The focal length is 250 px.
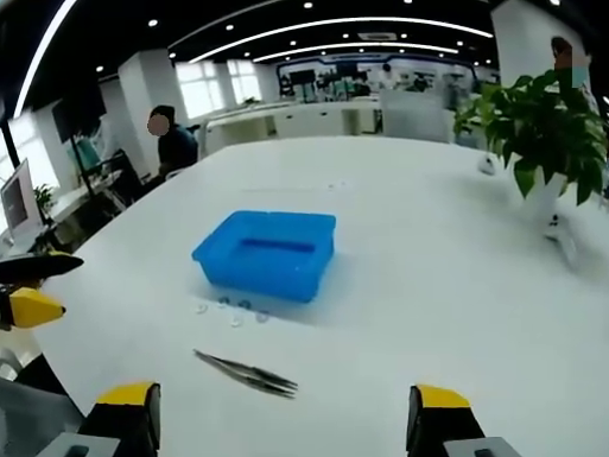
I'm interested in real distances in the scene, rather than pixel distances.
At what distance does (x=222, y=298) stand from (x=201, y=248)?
75mm

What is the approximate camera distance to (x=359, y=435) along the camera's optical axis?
0.15 metres

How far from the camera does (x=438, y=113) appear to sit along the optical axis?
1.36m

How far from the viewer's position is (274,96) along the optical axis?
5652mm

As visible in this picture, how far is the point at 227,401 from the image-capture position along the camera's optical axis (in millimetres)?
185

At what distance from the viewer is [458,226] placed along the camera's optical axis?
1.261ft

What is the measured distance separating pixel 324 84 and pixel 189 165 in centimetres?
419.9

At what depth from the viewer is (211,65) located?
15.073 feet

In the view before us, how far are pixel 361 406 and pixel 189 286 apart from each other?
281 mm

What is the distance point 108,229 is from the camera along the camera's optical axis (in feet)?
1.96

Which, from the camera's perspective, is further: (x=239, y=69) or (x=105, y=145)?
(x=239, y=69)

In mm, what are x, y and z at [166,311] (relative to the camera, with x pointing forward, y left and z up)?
(293, 189, -110)

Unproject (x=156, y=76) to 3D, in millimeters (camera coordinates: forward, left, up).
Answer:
(2789, 2111, 2409)

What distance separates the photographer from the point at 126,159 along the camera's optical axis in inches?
78.07

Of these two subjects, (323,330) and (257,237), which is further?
(257,237)

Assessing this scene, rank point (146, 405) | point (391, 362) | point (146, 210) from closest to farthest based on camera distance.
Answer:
1. point (146, 405)
2. point (391, 362)
3. point (146, 210)

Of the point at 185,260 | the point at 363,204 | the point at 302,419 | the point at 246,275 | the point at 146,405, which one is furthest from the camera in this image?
the point at 363,204

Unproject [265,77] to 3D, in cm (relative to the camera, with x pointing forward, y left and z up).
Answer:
(537.2, 86.0, 378.1)

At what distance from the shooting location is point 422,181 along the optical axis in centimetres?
55.6

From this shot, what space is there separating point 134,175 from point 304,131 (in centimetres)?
183.8

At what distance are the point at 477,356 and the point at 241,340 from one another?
0.846ft

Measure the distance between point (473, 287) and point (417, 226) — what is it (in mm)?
153

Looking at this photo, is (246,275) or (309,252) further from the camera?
(309,252)
